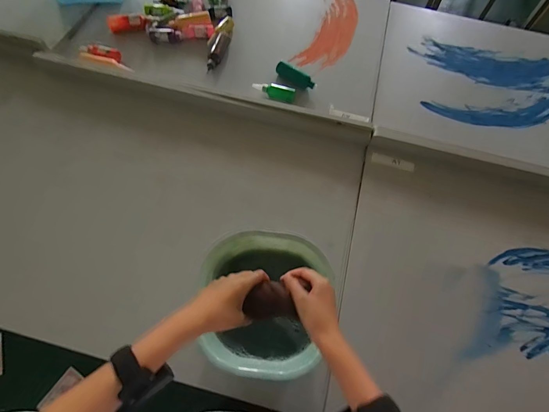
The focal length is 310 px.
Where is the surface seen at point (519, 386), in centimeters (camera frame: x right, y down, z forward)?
(46.6, 34.2, 58.8)

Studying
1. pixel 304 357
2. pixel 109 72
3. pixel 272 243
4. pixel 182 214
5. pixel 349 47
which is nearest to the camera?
pixel 304 357

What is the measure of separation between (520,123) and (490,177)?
207mm

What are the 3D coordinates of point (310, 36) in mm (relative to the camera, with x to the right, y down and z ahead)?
(111, -519, 950)

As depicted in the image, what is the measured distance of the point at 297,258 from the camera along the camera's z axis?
59.7cm

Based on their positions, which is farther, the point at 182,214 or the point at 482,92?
the point at 182,214

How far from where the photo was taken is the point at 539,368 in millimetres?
587

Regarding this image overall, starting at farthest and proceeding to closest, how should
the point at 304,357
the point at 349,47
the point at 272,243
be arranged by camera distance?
1. the point at 349,47
2. the point at 272,243
3. the point at 304,357

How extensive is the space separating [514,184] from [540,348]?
0.371 metres

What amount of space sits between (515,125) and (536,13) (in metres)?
1.536

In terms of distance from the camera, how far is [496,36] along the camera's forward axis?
0.997m

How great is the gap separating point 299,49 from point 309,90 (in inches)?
7.07

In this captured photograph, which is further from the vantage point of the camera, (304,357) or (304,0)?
(304,0)

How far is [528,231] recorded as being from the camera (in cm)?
71.7

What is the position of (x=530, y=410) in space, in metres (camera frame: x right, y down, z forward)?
(0.483, 0.385, 0.582)

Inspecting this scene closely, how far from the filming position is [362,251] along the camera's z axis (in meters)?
0.660

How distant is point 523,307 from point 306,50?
0.834m

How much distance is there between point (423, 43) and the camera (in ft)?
3.149

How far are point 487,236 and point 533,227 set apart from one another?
9.3cm

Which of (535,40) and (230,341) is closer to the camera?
(230,341)

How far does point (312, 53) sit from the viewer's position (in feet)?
2.993

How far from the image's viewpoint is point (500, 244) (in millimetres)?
745

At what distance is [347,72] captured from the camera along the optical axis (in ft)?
2.885
